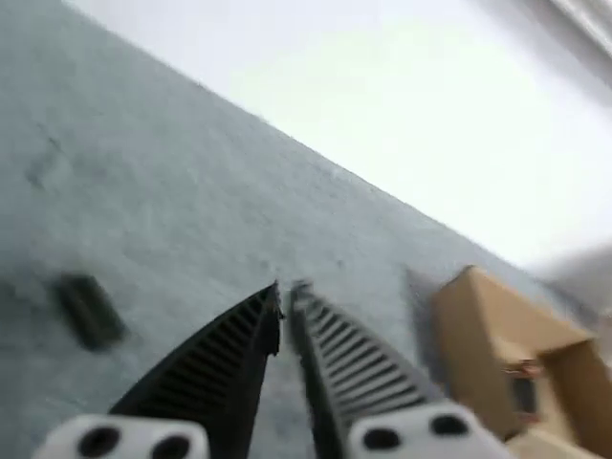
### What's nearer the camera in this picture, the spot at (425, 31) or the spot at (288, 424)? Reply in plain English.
In the comparison between the spot at (425, 31) and the spot at (288, 424), the closer to the camera is the spot at (288, 424).

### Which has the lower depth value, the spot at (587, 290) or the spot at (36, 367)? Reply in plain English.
The nearer to the camera, of the spot at (587, 290) and the spot at (36, 367), is the spot at (36, 367).

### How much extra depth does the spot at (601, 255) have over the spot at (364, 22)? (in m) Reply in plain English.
From the camera, the spot at (601, 255) is more distant than the spot at (364, 22) by 0.161 meters.

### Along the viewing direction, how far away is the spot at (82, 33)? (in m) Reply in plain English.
The estimated depth of the spot at (82, 33) from the camera is 0.360 meters.

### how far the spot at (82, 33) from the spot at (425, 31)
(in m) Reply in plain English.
Taking depth into account, the spot at (82, 33) and the spot at (425, 31) are 0.297 meters apart.

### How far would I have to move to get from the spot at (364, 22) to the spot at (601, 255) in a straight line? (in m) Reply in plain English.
The segment joining the spot at (364, 22) and the spot at (601, 255) has a length of 0.425 meters.

